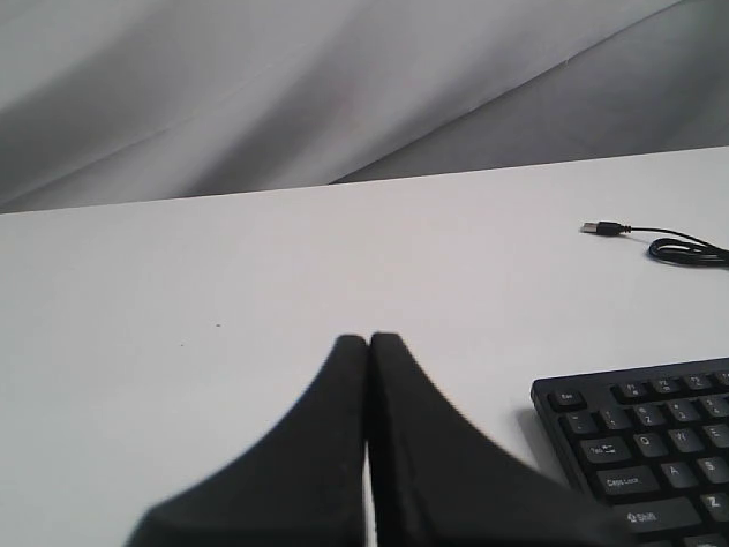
Query: how far away is the spot at pixel (632, 169) from the spot at pixel (314, 286)
I need it in cm.
Result: Going straight from the spot at pixel (314, 286) to the spot at pixel (632, 169) covers 43.3 centimeters.
Query: Of the spot at pixel (694, 115) and the spot at pixel (127, 200), which is a longer way from the camera?
Result: Of the pair the spot at pixel (694, 115) and the spot at pixel (127, 200), the one farther out is the spot at pixel (694, 115).
Query: How much extra depth does the spot at pixel (632, 169) have over the spot at pixel (275, 356), in cm?
Result: The depth gap between the spot at pixel (275, 356) and the farther spot at pixel (632, 169) is 26.9 centimeters.
Query: Identify the one closer to the camera: the spot at pixel (314, 286) or the spot at pixel (216, 208).
Result: Comparing how far the spot at pixel (314, 286) and the spot at pixel (216, 208) are from the camera, the nearer is the spot at pixel (314, 286).
